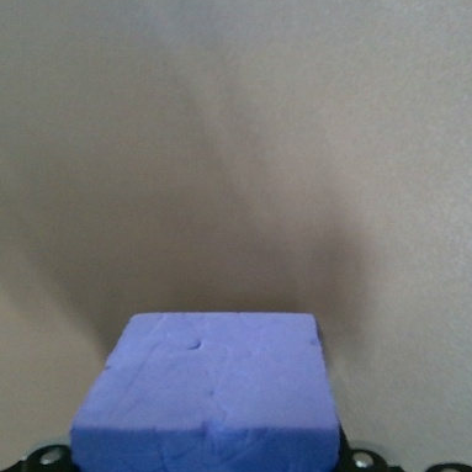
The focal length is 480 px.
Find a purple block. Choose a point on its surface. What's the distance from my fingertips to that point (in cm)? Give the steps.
Where the fingertips would meet: at (220, 428), depth ≈ 16.4 cm
Purple block: at (206, 424), depth ≈ 10.4 cm
Forward = object depth - fingertip depth = 10.4 - 16.4 = -6.0 cm
Right of the fingertips ≈ 0.1 cm
Down from the fingertips ≈ -2.4 cm
Distance = √(forward² + right² + down²) = √((-6.0)² + 0.1² + (-2.4)²) = 6.5 cm
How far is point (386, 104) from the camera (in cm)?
13.9
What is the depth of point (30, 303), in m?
0.185
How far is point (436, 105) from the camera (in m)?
0.137
